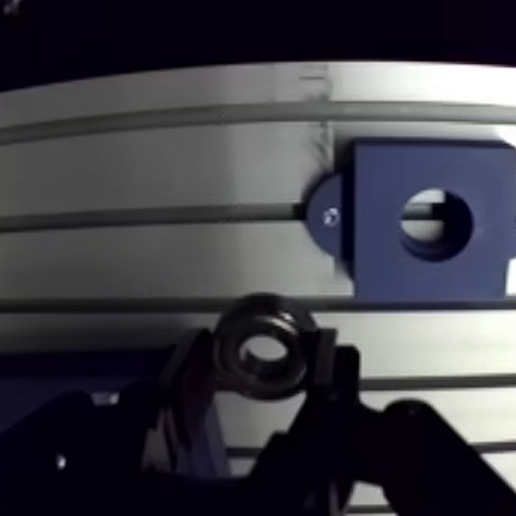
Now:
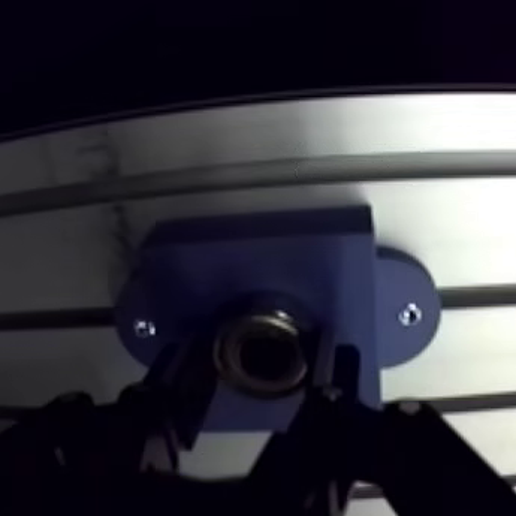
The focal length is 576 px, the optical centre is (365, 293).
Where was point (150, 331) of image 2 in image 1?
[336, 219]
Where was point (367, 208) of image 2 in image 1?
[504, 143]
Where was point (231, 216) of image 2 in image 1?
[412, 137]
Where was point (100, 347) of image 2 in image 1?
[281, 240]
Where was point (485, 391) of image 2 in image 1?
out of view
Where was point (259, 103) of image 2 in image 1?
[441, 62]
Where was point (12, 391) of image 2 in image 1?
[179, 280]
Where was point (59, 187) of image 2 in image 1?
[272, 105]
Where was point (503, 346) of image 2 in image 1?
out of view
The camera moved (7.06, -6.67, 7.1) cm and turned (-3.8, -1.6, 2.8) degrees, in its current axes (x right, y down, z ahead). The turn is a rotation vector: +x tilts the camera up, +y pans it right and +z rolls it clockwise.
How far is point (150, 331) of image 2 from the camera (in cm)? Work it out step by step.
Same point in image 1: (336, 219)
Lens distortion: too large to triangulate
Depth by eye ≈ 20.0 cm
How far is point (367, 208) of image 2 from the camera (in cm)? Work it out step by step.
Same point in image 1: (504, 143)
Lens distortion: too large to triangulate
Depth by eye ≈ 18.6 cm
